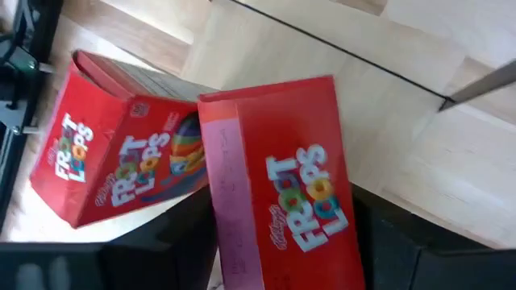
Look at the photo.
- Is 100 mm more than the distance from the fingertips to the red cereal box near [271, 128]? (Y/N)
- Y
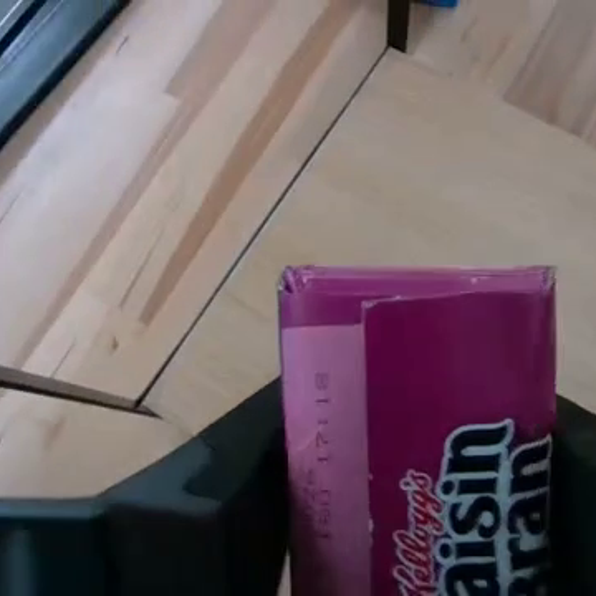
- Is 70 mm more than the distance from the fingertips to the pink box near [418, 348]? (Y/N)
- Y
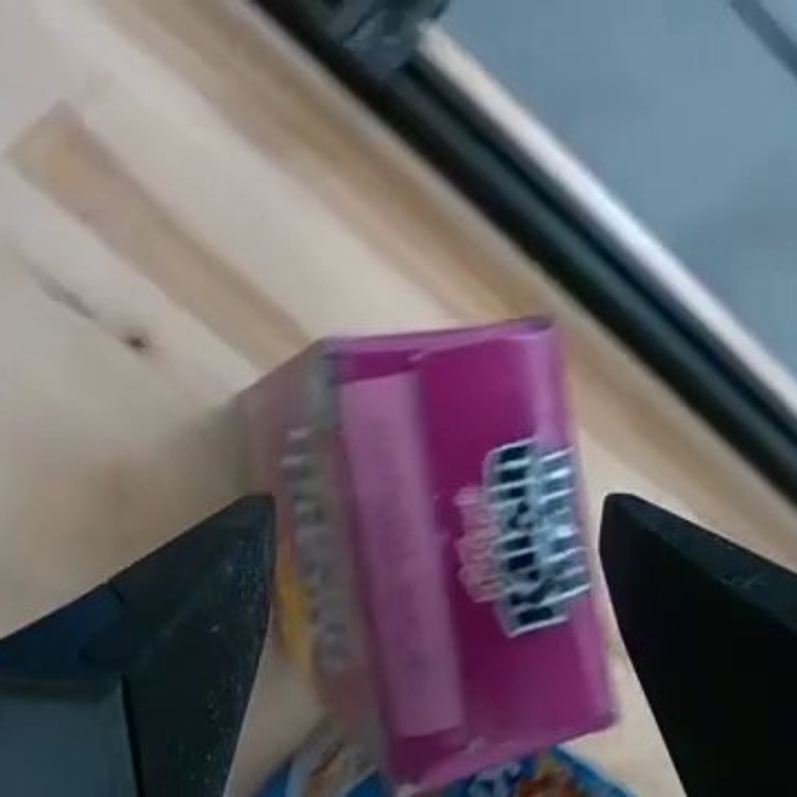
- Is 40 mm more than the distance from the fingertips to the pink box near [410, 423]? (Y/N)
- Y
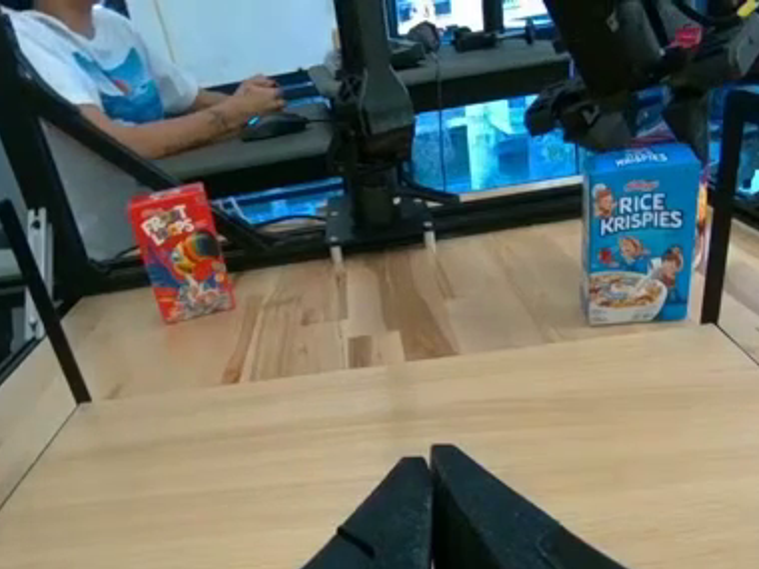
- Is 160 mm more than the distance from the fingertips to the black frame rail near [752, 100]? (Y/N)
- N
